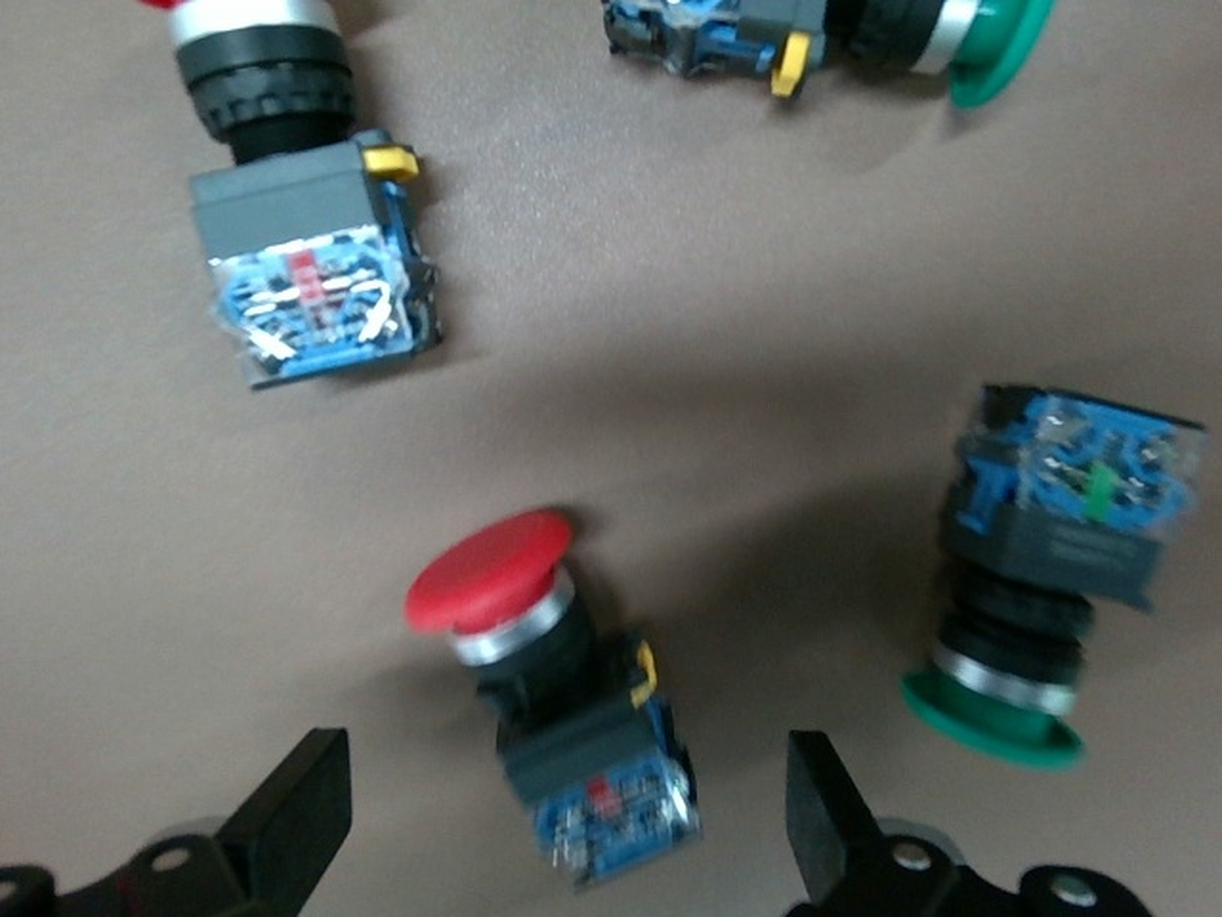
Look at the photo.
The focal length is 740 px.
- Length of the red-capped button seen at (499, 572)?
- 39 millimetres
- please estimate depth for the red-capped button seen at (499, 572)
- 153 millimetres
